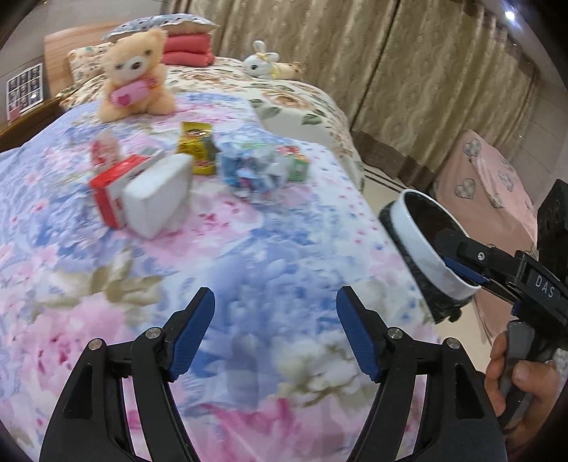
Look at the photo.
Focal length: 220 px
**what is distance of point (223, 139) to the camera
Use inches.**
13 inches

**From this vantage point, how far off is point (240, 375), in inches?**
5 inches

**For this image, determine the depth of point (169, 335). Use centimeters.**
7 centimeters

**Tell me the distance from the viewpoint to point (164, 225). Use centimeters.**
19 centimeters

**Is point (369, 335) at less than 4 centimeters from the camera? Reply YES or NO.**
NO

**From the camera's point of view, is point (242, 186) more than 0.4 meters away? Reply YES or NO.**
NO

